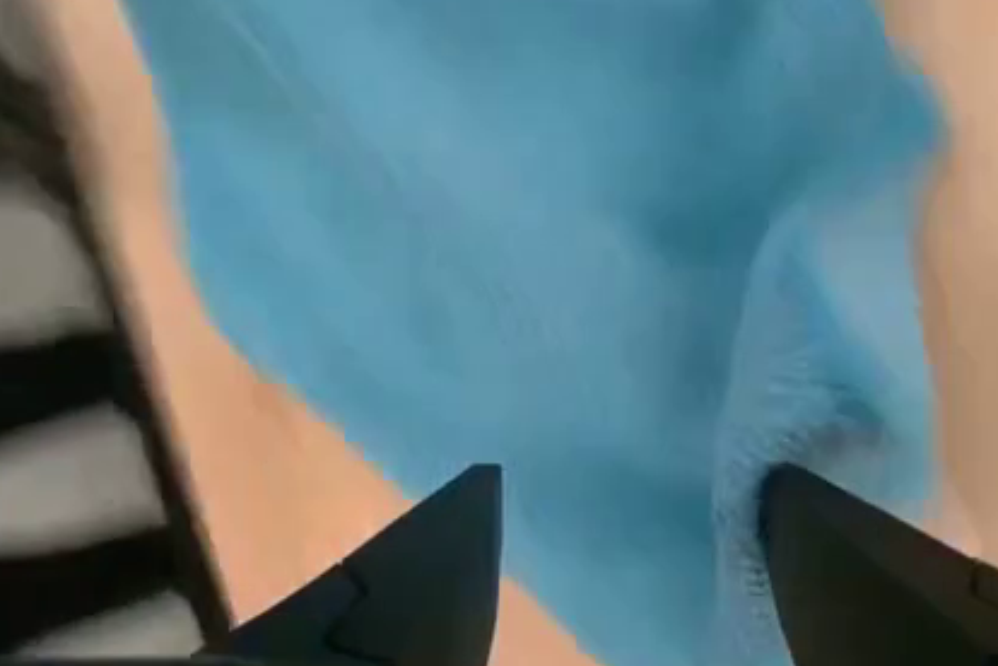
[request] How far must you still advance to be level with the blue cloth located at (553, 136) (inches)? Answer in JSON.
[reply] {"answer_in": 4.5}
[request] what's the side-to-side gap from the fingers to the blue cloth
(Unit: inches) Answer in JSON. Use signs: + is right.
[reply] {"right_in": -0.6}
